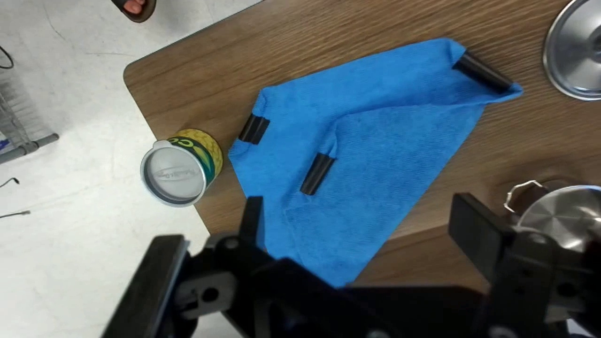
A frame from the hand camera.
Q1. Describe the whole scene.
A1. A partly folded blue cloth with black pieces attached at its corners lies on a brown wooden tabletop, with a yellow and green can near the table's left edge. A round metal lid and a shiny metal pot or bowl are on the right, and dark gripper parts fill the bottom of the view. The floor beside the table is pale, and part of someone's foot shows at the top left.

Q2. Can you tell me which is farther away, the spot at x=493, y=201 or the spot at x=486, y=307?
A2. the spot at x=493, y=201

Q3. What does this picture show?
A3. A robot gripper is above a wooden table that holds a blue cloth with black pieces on its corners, a can and some shiny metal kitchenware.

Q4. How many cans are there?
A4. There is one can.

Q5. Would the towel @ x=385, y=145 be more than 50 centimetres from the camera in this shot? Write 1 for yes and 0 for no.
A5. 0

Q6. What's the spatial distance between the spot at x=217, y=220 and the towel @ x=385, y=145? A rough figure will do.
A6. 21 centimetres

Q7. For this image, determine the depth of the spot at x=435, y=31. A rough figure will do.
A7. 30 centimetres

